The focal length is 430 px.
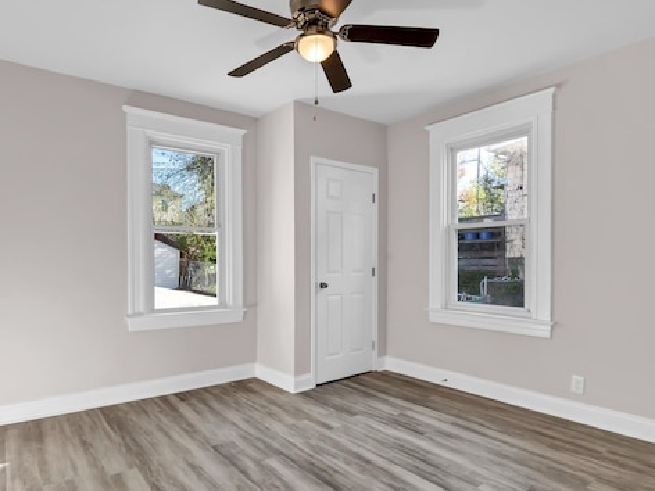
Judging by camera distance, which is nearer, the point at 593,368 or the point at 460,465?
the point at 460,465

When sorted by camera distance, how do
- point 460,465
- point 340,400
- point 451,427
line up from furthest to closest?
point 340,400 > point 451,427 > point 460,465

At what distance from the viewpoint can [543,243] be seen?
347cm

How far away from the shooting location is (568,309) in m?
3.36

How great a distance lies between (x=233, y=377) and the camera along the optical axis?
4.12 m

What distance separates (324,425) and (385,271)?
203 centimetres

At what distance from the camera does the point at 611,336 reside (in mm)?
3140

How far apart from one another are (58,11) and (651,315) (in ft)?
13.7

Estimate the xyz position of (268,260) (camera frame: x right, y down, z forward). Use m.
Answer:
(-0.60, 0.15, 4.23)

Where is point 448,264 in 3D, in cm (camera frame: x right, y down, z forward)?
(116, 19, 420)

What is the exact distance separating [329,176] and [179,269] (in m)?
1.69

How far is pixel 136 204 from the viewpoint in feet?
11.8

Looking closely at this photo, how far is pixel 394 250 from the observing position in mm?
4646

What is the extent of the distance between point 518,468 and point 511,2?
267cm

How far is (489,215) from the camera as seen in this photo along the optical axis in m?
3.94

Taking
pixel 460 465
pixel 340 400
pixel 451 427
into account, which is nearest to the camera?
pixel 460 465

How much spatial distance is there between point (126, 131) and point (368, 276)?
268 centimetres

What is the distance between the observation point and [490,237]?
3.92 meters

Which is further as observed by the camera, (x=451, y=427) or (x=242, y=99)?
(x=242, y=99)

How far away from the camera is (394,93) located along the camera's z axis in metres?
3.87

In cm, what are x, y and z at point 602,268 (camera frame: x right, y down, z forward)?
(196, 17, 320)

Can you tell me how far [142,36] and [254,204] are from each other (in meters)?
1.89

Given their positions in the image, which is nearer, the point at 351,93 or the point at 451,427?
the point at 451,427
